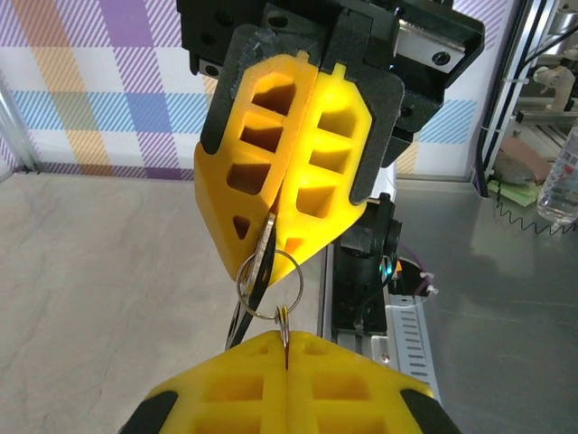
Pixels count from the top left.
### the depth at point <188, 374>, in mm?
70 millimetres

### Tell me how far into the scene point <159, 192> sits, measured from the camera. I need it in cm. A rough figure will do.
73 centimetres

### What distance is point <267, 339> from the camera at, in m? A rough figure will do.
0.08 metres

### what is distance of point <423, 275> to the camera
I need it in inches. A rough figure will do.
20 inches

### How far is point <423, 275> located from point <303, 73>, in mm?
481 millimetres

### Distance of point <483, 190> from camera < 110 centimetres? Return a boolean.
true

